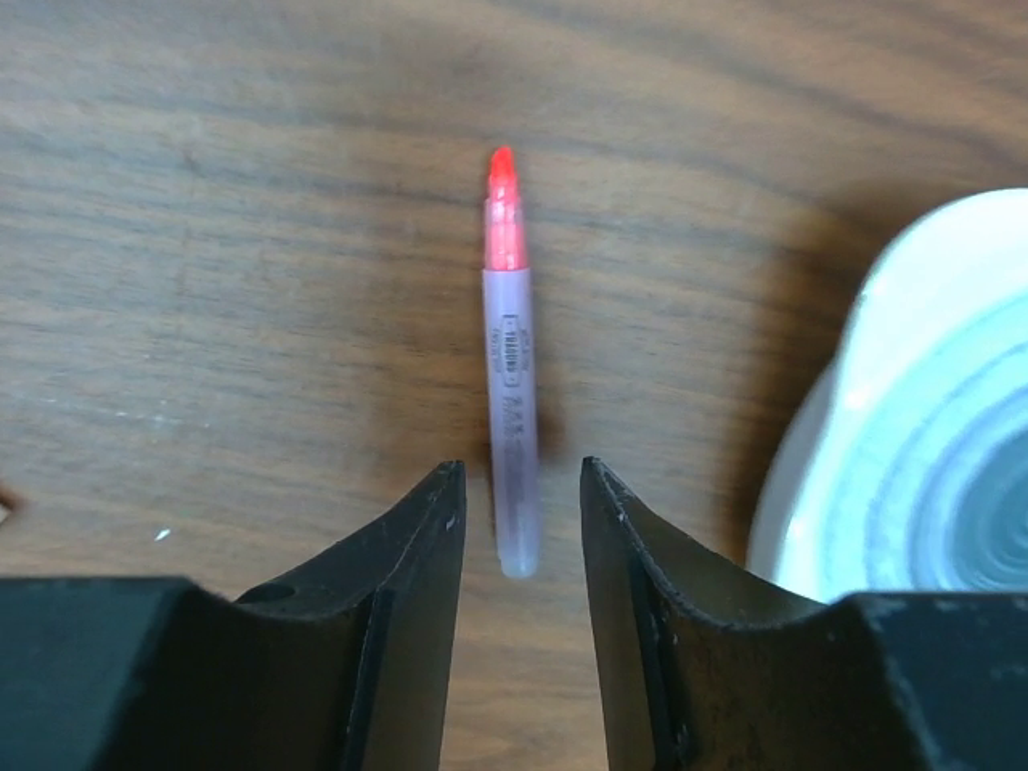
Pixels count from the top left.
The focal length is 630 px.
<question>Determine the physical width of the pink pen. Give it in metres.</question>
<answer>0.011 m.</answer>
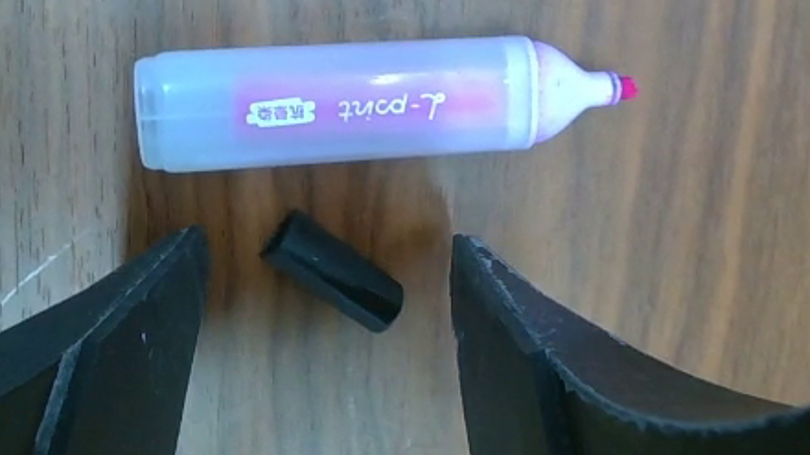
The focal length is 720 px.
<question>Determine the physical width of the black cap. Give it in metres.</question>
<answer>0.012 m.</answer>
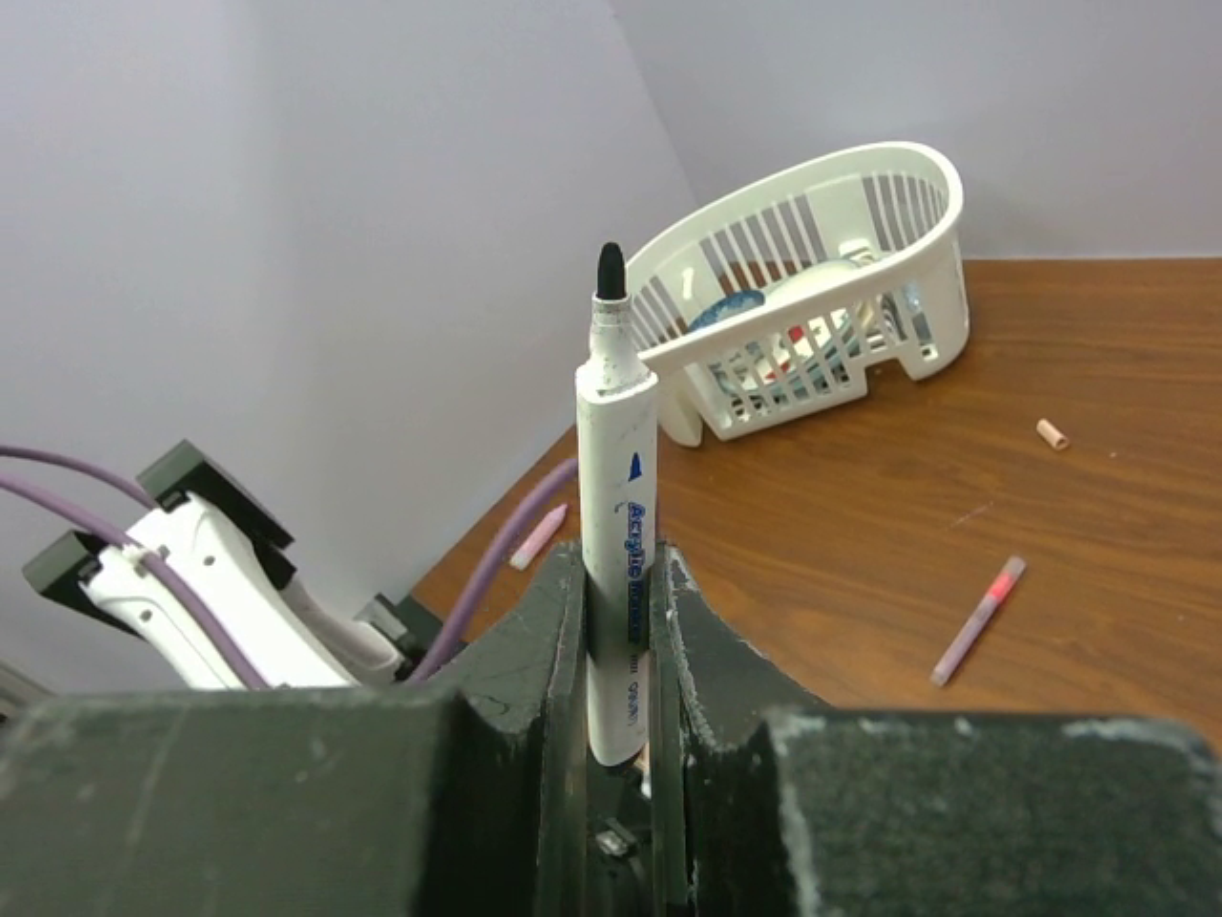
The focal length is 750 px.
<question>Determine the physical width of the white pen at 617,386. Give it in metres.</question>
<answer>0.012 m.</answer>
